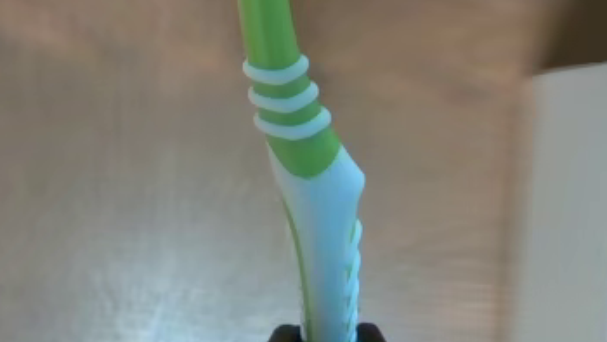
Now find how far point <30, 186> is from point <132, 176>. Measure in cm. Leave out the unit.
4.5
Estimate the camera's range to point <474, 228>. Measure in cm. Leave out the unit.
27.2
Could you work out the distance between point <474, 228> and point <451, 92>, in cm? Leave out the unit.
6.6
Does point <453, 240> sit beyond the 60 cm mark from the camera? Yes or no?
no
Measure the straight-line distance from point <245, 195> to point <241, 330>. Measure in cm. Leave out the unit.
6.4
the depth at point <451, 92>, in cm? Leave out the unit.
26.6
